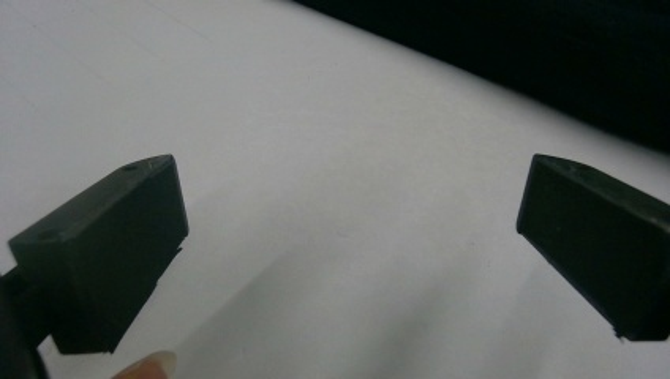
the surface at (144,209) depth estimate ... 0.07 metres
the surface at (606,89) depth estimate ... 0.19 metres
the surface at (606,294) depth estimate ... 0.07 metres
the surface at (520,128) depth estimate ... 0.18 metres
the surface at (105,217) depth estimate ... 0.06 metres
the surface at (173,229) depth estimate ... 0.08 metres
